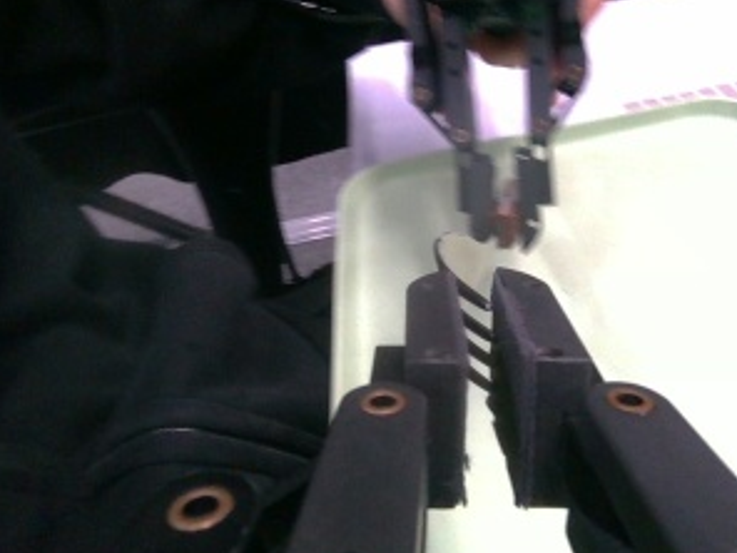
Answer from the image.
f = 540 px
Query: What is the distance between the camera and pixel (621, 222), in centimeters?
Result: 28.5 cm
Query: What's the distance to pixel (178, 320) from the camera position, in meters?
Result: 0.265 m
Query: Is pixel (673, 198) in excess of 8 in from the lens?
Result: yep
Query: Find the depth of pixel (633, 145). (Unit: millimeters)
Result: 328 mm
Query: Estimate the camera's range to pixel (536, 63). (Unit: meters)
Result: 0.199 m
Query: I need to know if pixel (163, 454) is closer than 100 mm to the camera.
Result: nope
